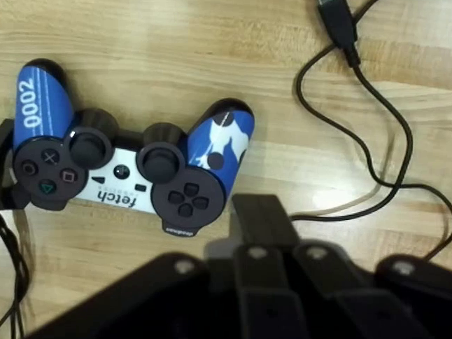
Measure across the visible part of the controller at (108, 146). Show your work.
Physical size ≈ 14.0 cm
Edge pixels: (14, 130), (237, 170)
Size in the image = √((237 − 14)² + (170 − 130)²) = 227 px
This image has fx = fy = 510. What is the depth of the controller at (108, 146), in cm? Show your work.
Distance from the camera = focal length × physical size ÷ size in the image = 510 × 14.0 ÷ 227 = 31.5 cm
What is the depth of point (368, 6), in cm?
31.0
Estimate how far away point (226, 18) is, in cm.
32.4
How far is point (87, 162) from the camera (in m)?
0.306
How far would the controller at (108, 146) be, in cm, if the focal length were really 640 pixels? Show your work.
Distance from the camera = focal length × physical size ÷ size in the image = 640 × 14.0 ÷ 227 = 39.5 cm
